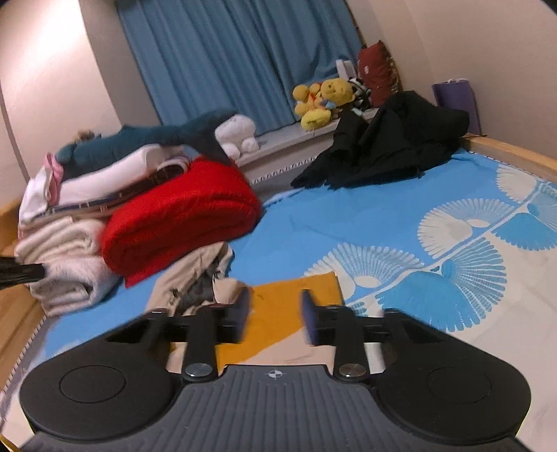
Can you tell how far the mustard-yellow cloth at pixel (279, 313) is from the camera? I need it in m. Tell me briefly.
About 0.451 m from the camera.

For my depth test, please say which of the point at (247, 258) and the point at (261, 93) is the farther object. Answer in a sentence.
That's the point at (261, 93).

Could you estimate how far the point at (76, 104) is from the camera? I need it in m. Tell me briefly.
Somewhere near 0.959 m.

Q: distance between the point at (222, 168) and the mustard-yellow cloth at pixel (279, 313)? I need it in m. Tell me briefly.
Straight line: 0.606 m.

